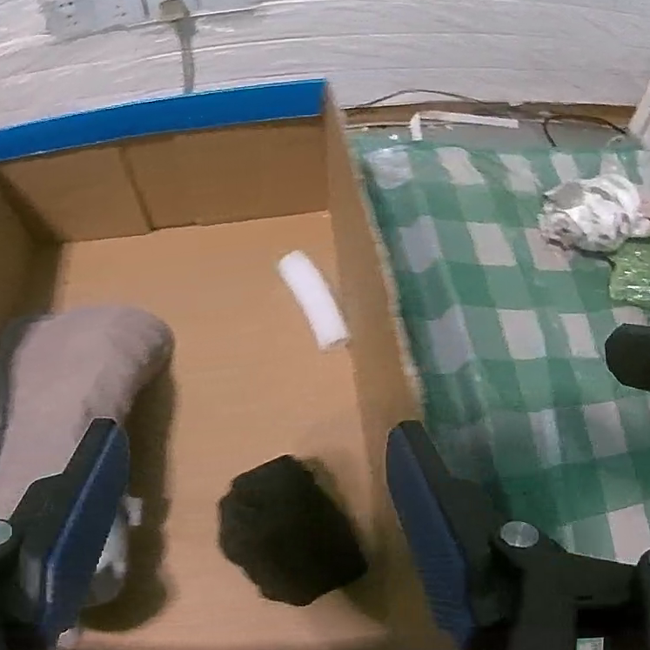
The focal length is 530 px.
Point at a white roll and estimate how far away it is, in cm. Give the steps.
Pixel: (313, 300)
Edges: (288, 252), (339, 345)
Size in the image = sqrt((339 - 288)^2 + (345 - 252)^2) = 106 px
Actual size: about 6.6 cm
Depth = focal length * actual size / size in the image = 530 * 6.6 / 106 = 33.0 cm
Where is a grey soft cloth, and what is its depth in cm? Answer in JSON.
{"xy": [74, 392], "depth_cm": 24.9}
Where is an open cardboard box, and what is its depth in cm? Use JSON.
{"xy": [152, 113], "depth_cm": 29.1}
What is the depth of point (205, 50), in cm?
83.6
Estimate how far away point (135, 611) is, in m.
0.234
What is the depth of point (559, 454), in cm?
25.0
